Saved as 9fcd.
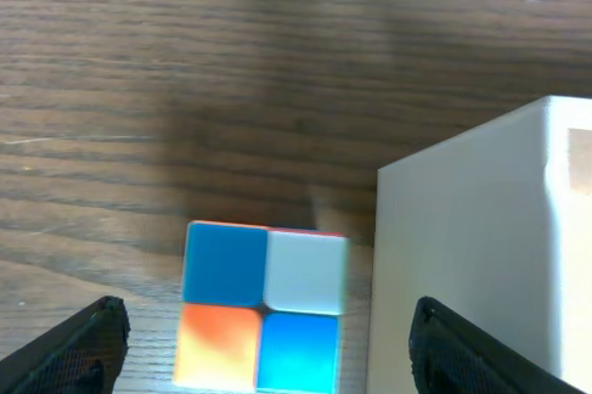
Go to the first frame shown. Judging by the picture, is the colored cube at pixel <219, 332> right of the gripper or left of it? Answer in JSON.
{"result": "left"}
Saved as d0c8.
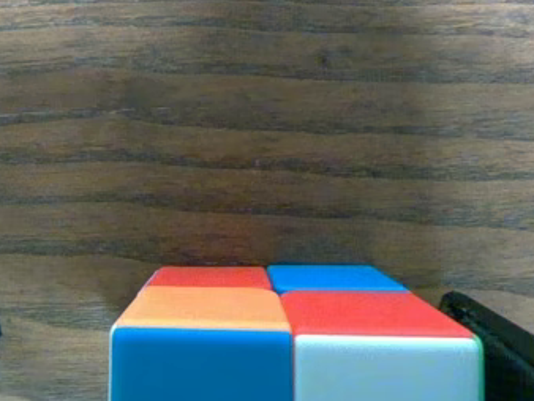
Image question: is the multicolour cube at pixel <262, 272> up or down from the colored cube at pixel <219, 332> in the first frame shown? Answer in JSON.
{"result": "up"}
